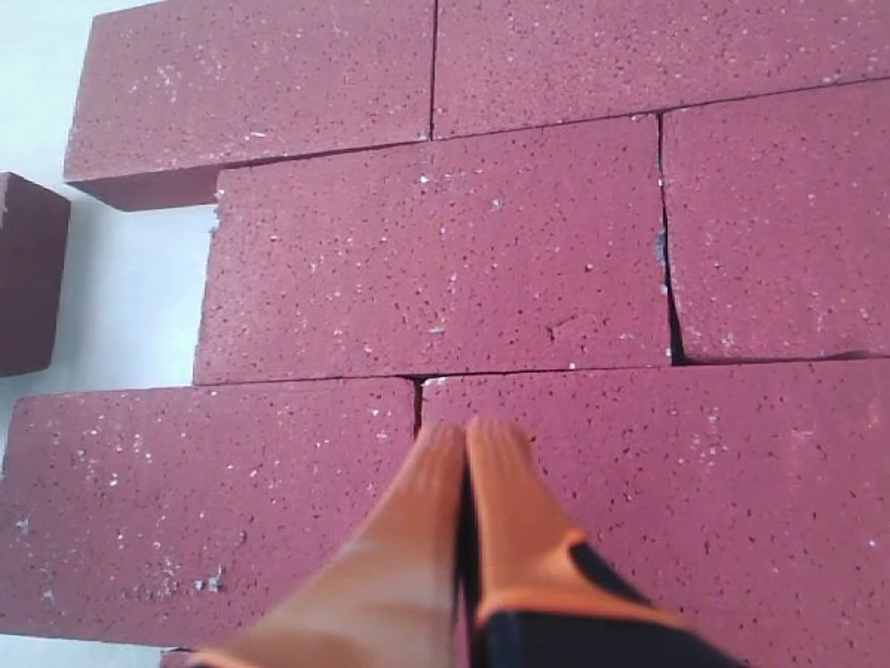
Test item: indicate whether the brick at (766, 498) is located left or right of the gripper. right
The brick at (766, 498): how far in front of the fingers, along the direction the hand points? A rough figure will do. 5 in
